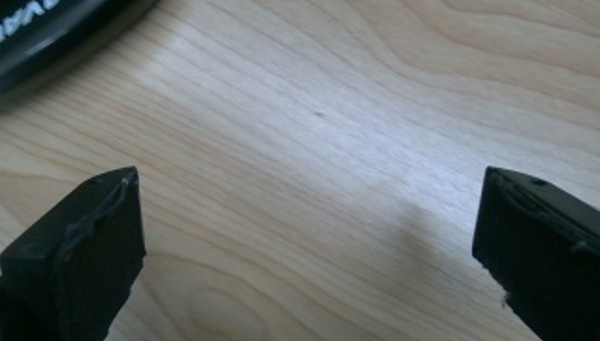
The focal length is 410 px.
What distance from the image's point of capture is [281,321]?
0.121m

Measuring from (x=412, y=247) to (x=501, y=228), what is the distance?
42 mm

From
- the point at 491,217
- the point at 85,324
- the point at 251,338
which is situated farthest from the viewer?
the point at 251,338

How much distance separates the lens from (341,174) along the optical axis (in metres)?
0.127

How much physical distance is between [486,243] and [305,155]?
58mm

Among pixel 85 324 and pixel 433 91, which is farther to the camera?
pixel 433 91

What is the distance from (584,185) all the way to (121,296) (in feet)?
0.429

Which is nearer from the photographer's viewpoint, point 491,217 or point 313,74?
point 491,217

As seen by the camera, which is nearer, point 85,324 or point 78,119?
point 85,324

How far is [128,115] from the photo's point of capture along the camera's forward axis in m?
0.130

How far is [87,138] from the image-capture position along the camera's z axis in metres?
0.128

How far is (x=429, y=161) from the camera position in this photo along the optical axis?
0.420 ft

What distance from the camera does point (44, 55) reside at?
0.382 feet

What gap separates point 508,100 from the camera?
131mm

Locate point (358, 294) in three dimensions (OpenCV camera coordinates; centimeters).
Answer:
(1.7, 3.6, 12.2)

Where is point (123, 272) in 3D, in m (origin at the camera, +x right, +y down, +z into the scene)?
(-0.035, 0.020, 0.079)

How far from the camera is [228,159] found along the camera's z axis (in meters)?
0.128

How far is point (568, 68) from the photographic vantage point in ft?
0.436

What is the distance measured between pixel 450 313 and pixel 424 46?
0.082m

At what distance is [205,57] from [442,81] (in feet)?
0.252

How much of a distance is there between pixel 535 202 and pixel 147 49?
0.388ft

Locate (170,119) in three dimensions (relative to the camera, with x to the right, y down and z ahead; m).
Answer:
(-0.042, -0.016, 0.129)

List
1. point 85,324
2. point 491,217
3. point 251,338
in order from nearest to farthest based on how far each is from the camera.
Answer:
point 85,324, point 491,217, point 251,338
